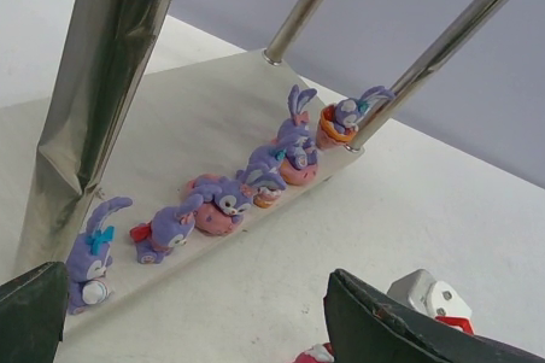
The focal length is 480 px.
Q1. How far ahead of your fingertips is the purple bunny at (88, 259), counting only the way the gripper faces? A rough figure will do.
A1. 4 inches

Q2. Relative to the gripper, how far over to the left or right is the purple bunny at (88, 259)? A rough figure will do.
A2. left by 3 inches

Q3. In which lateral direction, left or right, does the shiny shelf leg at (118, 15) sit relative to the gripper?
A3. left

